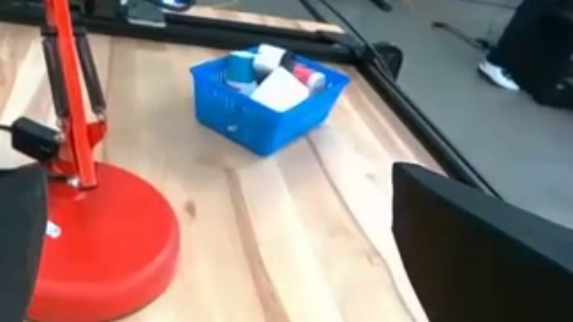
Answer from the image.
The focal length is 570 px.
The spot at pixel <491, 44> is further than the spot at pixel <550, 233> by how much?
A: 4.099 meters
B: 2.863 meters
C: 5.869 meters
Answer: A
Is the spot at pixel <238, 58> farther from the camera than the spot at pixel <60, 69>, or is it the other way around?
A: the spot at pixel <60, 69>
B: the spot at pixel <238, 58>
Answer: B
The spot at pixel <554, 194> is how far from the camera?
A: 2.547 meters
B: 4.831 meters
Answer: A
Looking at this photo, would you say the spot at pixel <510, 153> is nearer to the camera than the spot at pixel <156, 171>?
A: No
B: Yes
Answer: A
